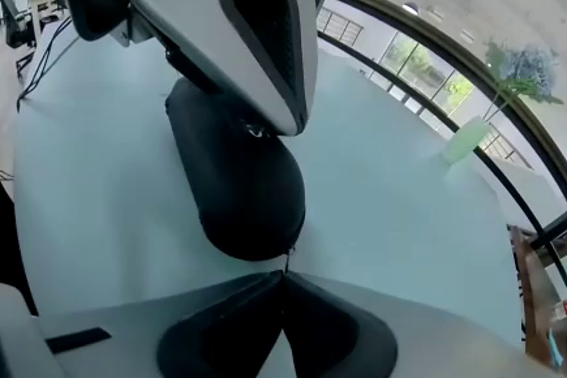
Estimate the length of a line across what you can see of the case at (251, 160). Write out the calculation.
Actual size ~ 6.0 cm
Endpoints: (188, 180), (287, 149)
Size in pixels = sqrt((287 - 188)**2 + (180 - 149)**2) = 104 px
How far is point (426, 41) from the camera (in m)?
0.498
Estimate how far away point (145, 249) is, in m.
0.098
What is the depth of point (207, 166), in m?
0.101
